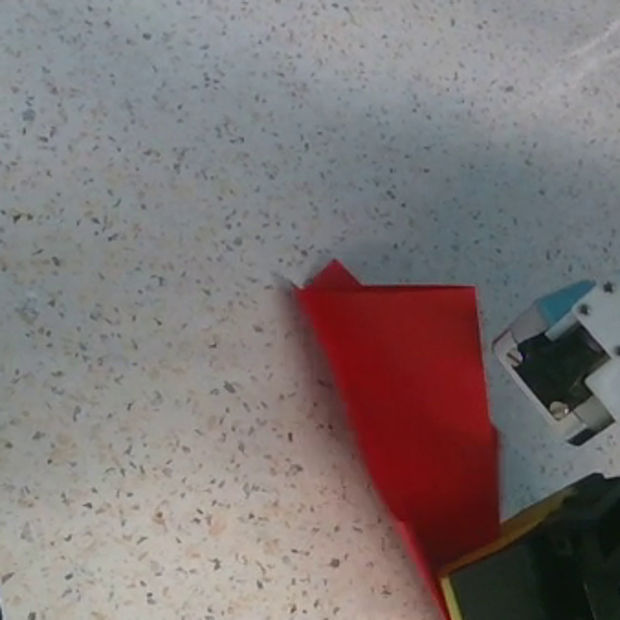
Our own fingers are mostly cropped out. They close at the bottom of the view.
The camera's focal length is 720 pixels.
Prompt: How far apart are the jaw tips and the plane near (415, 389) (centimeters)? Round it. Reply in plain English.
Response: Around 20 cm, I'd say.

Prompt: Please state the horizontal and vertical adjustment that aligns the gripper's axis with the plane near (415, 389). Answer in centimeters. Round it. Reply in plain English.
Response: It's 4 cm right and 8 cm down.

